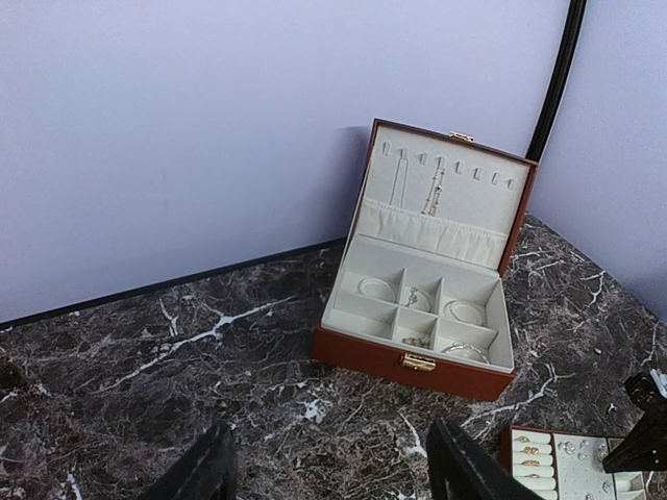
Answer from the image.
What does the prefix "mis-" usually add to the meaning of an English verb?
It usually means that the action is done wrongly or badly, as in "misread".
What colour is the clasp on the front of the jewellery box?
Gold
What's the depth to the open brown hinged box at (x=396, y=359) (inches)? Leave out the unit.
14.5
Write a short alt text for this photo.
An open jewellery box and a partly visible tray of small jewellery on a marbled surface.
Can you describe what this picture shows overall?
An open jewellery box stands on a dark, marble-patterned surface, with necklaces hanging inside its lid and bracelets in its compartments. A tray holding rings and other small pieces is partly visible at the lower right. Plain pale panels rise behind the surface, and dark gripper parts show at the edges of the view.
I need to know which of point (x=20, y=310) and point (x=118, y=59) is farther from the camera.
point (x=20, y=310)
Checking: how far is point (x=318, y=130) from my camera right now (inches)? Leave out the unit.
18.9
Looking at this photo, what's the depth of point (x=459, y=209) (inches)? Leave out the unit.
18.6
